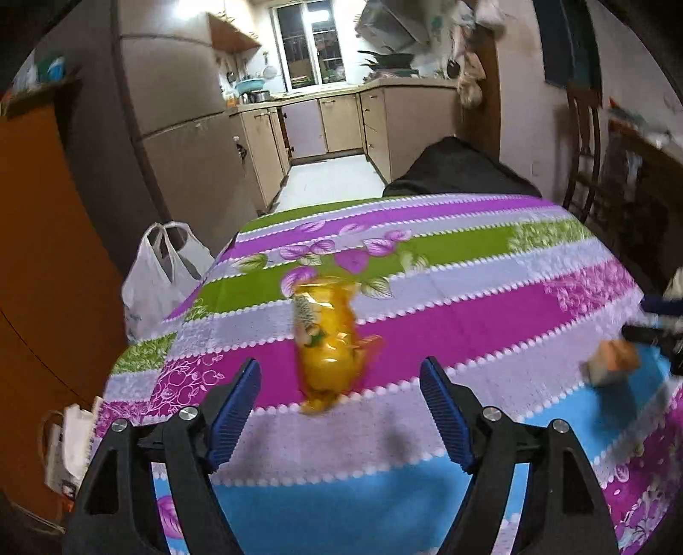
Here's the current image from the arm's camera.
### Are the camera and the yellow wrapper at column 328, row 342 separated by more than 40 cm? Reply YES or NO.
NO

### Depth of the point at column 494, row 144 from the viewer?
approximately 107.0 cm

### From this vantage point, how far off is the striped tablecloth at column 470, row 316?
approximately 20.8 cm

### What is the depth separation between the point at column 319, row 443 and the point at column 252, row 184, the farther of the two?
approximately 135.2 cm

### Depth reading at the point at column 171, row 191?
approximately 60.1 cm

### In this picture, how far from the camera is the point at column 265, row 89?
approximately 240.5 cm

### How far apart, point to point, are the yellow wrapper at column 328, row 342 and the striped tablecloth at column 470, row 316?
approximately 12.9 cm

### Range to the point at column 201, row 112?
approximately 69.1 cm

